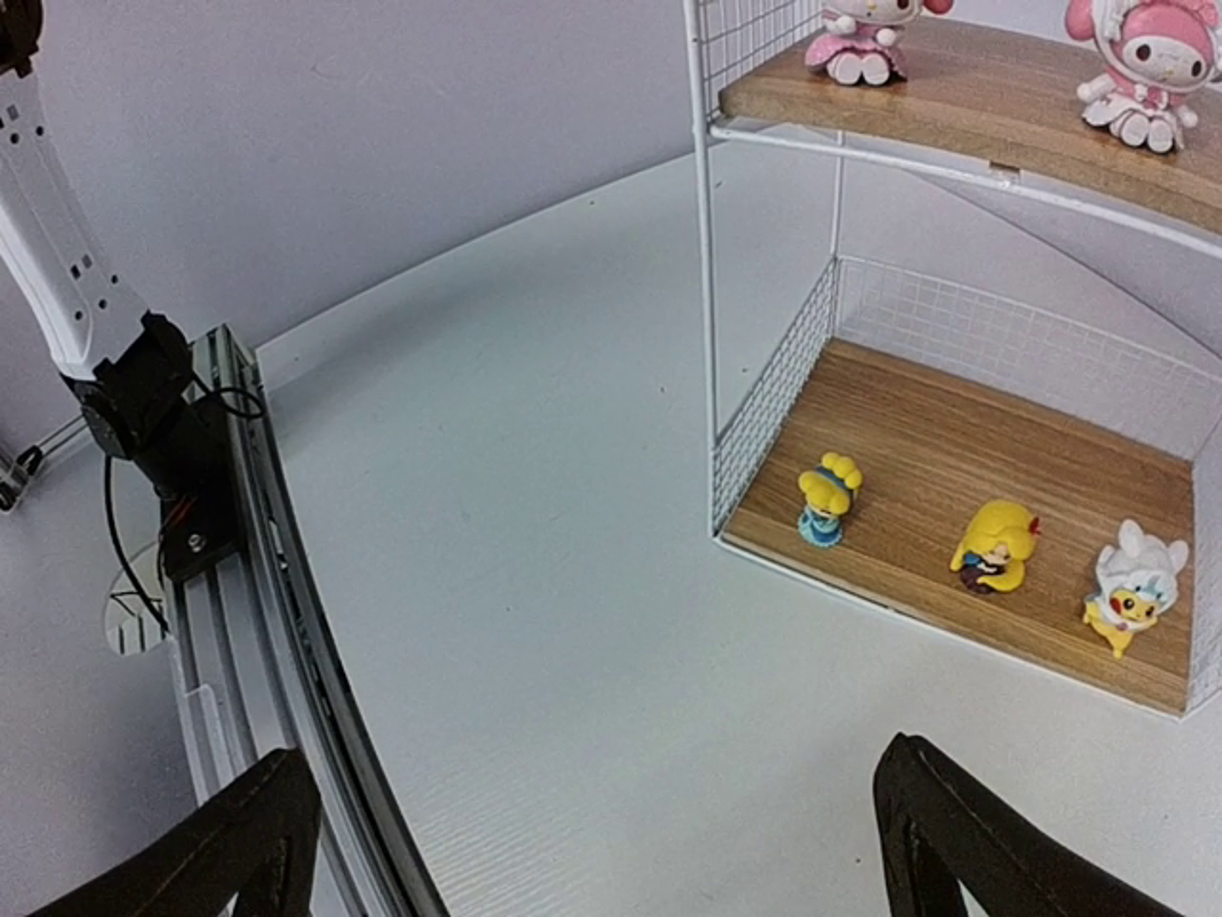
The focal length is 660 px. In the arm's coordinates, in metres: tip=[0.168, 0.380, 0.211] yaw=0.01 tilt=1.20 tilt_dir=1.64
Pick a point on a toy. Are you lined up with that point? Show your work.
Toy: at (1138, 591)
Spot straight below the gripper: (672, 891)
Offset right in the image ≈ 0.236 m
Offset up in the image ≈ 0.081 m
Image right, in the arm's axes = (cos(yaw), sin(yaw)) = (cos(0.01), sin(0.01)) = (1.000, 0.010)
Image up, in the arm's axes = (-sin(yaw), cos(yaw)) = (-0.010, 1.000)
Move = offset right * image right + offset up * image up = 0.236 * (1.000, 0.010) + 0.081 * (-0.010, 1.000) = (0.235, 0.083) m
Target = tip + move = (0.168, 0.380) + (0.235, 0.083) = (0.403, 0.463) m
Distance to move = sqrt(0.235^2 + 0.083^2) = 0.249 m
Lined up (within 0.02 m)? 0.249 >= 0.02, so no
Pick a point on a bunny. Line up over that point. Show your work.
Bunny: at (854, 46)
Spot straight below the gripper: (672, 891)
Offset right in the image ≈ 0.099 m
Offset up in the image ≈ 0.196 m
Image right, in the arm's axes = (cos(yaw), sin(yaw)) = (cos(0.01), sin(0.01)) = (1.000, 0.010)
Image up, in the arm's axes = (-sin(yaw), cos(yaw)) = (-0.010, 1.000)
Move = offset right * image right + offset up * image up = 0.099 * (1.000, 0.010) + 0.196 * (-0.010, 1.000) = (0.097, 0.197) m
Target = tip + move = (0.168, 0.380) + (0.097, 0.197) = (0.265, 0.577) m
Distance to move = sqrt(0.097^2 + 0.197^2) = 0.220 m
Lined up already (within 0.02 m)? 0.220 >= 0.02, so no
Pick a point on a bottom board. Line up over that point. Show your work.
Bottom board: at (944, 444)
Spot straight below the gripper: (672, 891)
Offset right in the image ≈ 0.194 m
Offset up in the image ≈ 0.231 m
Image right, in the arm's axes = (cos(yaw), sin(yaw)) = (cos(0.01), sin(0.01)) = (1.000, 0.010)
Image up, in the arm's axes = (-sin(yaw), cos(yaw)) = (-0.010, 1.000)
Move = offset right * image right + offset up * image up = 0.194 * (1.000, 0.010) + 0.231 * (-0.010, 1.000) = (0.192, 0.233) m
Target = tip + move = (0.168, 0.380) + (0.192, 0.233) = (0.360, 0.613) m
Distance to move = sqrt(0.192^2 + 0.233^2) = 0.302 m
Lined up already (within 0.02 m)? 0.302 >= 0.02, so no
